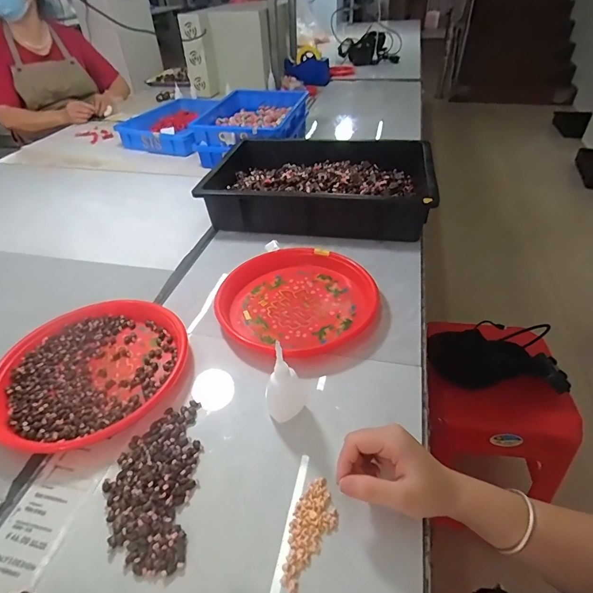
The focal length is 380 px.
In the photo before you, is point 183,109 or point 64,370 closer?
point 64,370

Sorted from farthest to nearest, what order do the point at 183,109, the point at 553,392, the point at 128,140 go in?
the point at 183,109
the point at 128,140
the point at 553,392

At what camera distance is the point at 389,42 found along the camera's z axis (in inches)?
73.78

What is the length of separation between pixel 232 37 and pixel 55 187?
35.37 inches

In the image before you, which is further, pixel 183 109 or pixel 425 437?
pixel 183 109

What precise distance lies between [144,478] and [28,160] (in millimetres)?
1082

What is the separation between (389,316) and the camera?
0.557 metres

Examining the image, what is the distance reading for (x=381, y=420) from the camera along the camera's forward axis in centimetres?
44.1

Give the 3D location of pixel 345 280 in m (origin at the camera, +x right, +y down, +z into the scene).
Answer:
(0.079, -0.025, 0.619)

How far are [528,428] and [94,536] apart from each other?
2.383 ft

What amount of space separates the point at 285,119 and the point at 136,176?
1.407 ft

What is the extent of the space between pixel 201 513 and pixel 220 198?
0.535 metres

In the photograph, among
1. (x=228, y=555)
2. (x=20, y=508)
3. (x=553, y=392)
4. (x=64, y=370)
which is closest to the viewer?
(x=228, y=555)

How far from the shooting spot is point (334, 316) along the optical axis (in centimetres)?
56.4

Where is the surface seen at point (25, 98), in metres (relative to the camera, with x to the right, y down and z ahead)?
(-0.963, -0.702, 1.367)

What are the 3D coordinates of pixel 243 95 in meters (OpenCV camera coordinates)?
(-0.164, -0.622, 1.191)

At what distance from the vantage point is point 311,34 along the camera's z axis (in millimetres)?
2382

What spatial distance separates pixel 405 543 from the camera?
1.104ft

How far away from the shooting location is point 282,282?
2.092 ft

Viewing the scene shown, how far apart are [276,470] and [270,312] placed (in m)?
0.241

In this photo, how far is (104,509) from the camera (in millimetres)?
368

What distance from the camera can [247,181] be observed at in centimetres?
84.0
